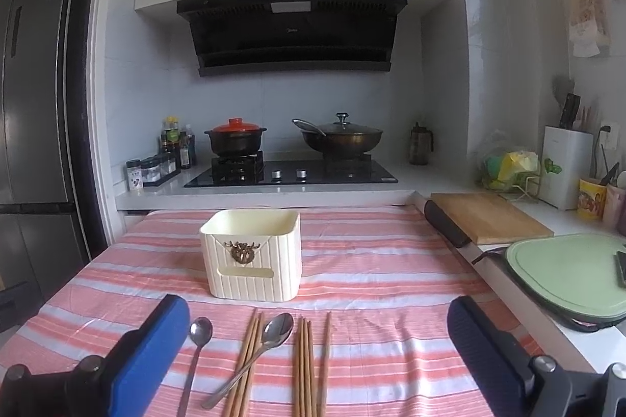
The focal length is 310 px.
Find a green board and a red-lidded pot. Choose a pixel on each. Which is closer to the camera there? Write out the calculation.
Green board: at (573, 270), depth ≈ 41.1 cm
Red-lidded pot: at (233, 139), depth ≈ 115.2 cm
Comparison: 41.1 < 115.2
Answer: green board
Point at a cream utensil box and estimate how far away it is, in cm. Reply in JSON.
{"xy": [250, 250], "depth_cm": 48.5}
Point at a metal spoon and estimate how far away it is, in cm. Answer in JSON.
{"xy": [278, 328], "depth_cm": 42.8}
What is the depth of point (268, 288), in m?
0.508
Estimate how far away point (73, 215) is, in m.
0.899
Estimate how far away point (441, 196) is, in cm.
83.2
